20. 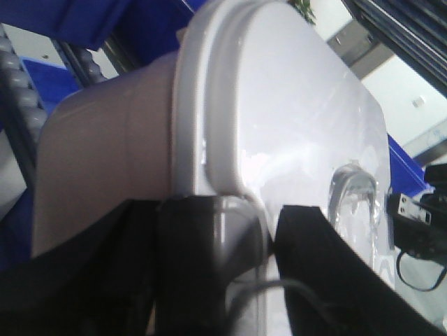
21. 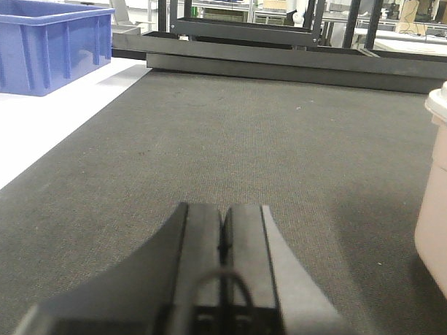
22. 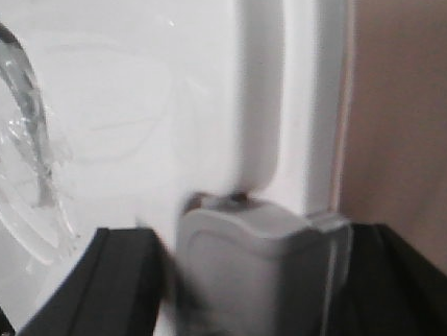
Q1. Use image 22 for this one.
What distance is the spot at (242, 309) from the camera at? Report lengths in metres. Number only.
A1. 0.095

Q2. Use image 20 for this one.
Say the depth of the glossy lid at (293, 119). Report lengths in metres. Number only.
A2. 0.143

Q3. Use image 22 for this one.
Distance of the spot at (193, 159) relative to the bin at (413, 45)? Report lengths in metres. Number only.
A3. 0.047

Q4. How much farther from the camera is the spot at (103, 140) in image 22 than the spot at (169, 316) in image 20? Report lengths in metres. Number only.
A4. 0.042

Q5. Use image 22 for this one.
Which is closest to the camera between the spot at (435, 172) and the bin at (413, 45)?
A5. bin at (413, 45)

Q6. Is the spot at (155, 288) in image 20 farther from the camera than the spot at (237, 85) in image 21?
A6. no

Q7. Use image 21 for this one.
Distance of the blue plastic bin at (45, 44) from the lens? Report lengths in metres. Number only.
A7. 0.730

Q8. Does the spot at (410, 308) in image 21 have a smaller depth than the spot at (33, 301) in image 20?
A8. no

